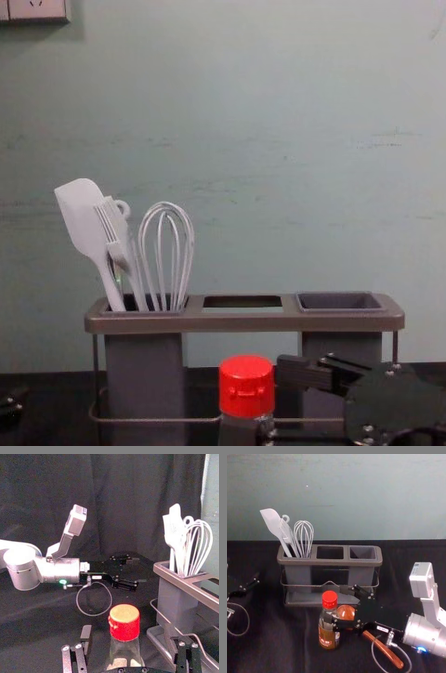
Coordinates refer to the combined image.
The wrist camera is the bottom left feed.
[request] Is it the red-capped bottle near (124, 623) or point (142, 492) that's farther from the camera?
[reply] I'd go with point (142, 492).
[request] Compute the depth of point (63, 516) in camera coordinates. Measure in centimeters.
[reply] 75.0 cm.
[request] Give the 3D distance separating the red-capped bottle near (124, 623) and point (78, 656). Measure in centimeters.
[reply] roughly 5.5 cm
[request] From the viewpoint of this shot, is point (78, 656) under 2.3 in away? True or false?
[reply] false
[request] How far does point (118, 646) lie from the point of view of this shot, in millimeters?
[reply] The depth is 176 mm.
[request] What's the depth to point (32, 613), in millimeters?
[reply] Looks like 450 mm.
